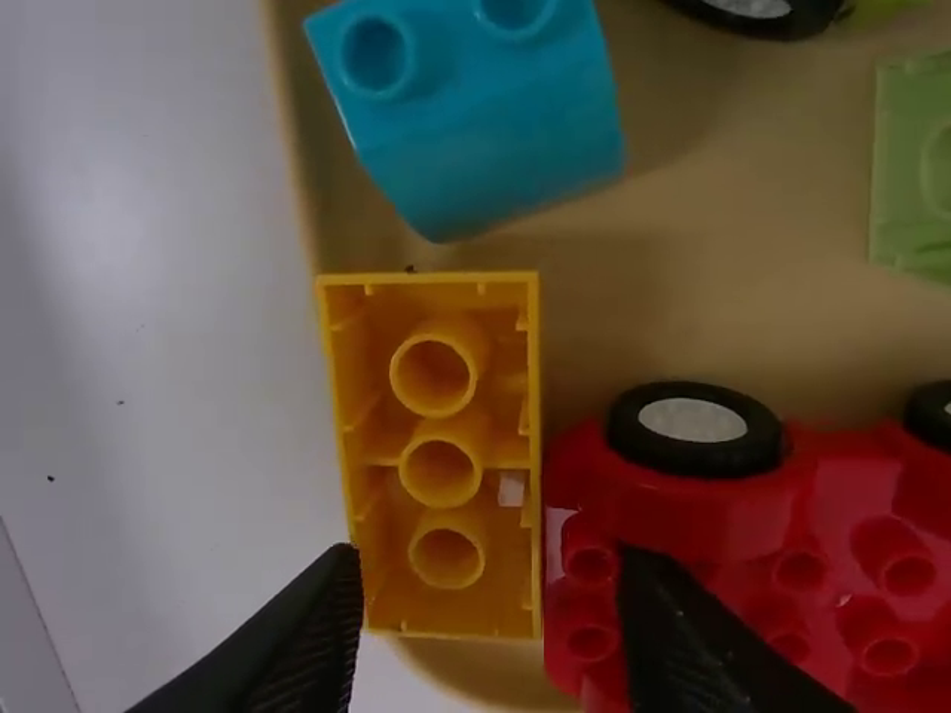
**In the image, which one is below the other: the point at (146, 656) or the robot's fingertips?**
The point at (146, 656).

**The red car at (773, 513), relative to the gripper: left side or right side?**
Right.

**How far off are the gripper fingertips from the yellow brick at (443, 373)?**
About 3.4 cm.

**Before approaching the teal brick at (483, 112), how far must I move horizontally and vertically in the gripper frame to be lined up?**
Left: 0.1 cm / up: 6.9 cm.

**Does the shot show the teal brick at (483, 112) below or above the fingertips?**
Above.

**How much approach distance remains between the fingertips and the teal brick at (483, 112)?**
About 0.6 cm.

